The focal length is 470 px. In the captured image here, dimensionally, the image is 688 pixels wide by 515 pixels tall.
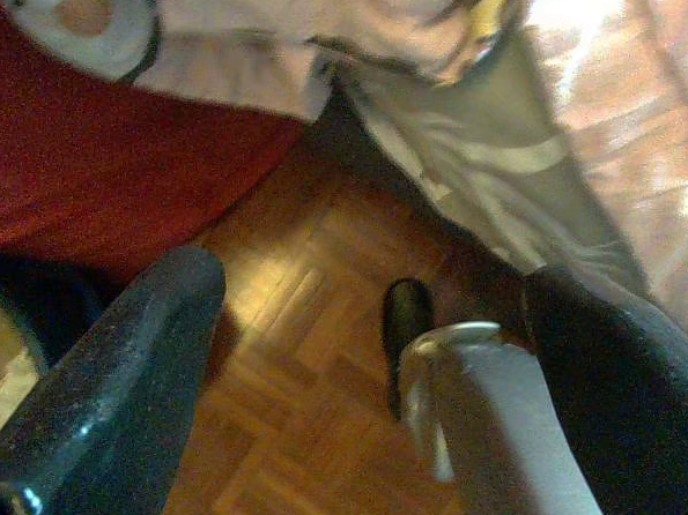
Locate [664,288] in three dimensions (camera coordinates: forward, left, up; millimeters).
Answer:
(242, -168, -16)

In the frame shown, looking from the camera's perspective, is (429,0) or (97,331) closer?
(97,331)

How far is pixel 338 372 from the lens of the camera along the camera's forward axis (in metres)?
0.634

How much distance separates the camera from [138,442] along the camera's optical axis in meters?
0.063

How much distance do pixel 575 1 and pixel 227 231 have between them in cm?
52.9

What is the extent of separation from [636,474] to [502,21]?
0.182 meters

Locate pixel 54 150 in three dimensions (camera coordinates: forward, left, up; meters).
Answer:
(0.340, 0.213, 0.079)

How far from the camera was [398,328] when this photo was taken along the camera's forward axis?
2.004 feet

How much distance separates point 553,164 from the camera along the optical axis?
0.801ft

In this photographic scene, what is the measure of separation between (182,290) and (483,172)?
246 millimetres

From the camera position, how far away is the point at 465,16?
191mm

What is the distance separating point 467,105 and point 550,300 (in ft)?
0.598

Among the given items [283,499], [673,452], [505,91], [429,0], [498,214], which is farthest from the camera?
[283,499]

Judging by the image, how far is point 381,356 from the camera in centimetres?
63.4

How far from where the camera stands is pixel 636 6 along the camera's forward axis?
0.188 m

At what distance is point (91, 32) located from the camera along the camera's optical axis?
24.3 centimetres

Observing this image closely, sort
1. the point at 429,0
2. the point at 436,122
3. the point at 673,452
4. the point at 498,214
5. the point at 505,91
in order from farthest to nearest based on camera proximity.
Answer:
the point at 498,214 → the point at 436,122 → the point at 505,91 → the point at 429,0 → the point at 673,452

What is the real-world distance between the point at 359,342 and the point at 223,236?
0.237 m

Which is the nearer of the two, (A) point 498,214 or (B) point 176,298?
(B) point 176,298

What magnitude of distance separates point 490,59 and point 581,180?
0.079 m

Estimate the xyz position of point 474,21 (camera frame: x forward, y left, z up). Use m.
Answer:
(0.192, -0.054, 0.098)

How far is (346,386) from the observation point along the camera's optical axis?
2.078 ft

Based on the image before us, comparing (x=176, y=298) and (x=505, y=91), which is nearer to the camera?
(x=176, y=298)
